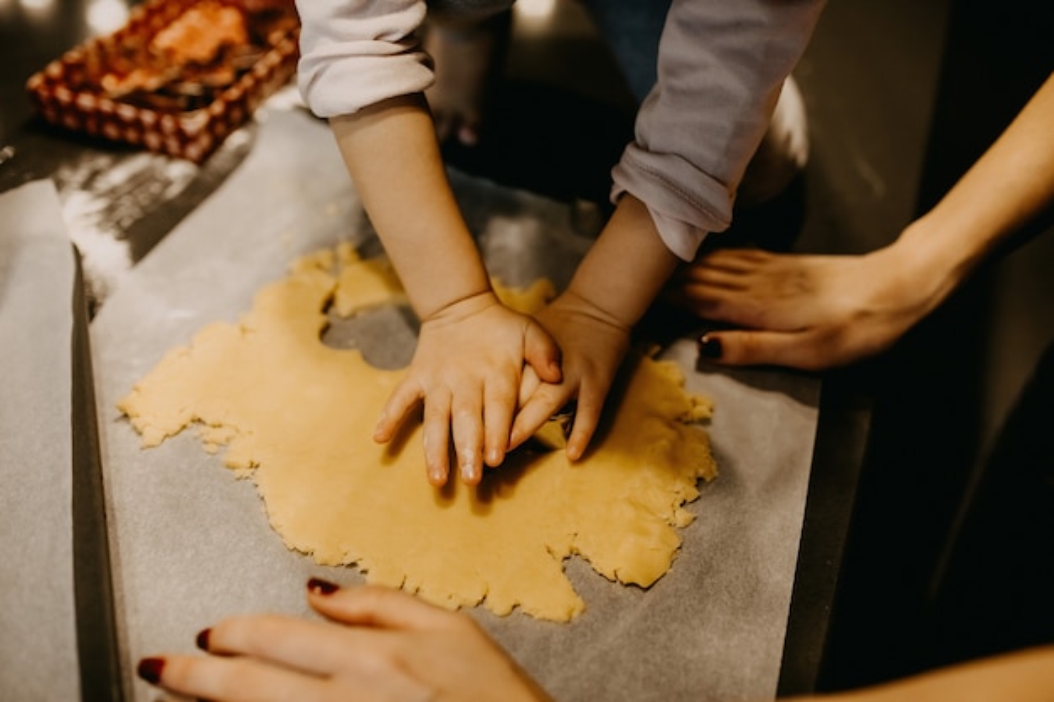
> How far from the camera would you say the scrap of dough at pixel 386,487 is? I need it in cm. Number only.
64.6
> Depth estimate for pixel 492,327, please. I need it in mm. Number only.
654
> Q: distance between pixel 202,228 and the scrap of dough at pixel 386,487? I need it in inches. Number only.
10.5
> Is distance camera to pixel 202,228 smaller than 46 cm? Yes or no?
no
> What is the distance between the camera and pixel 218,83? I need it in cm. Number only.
86.4
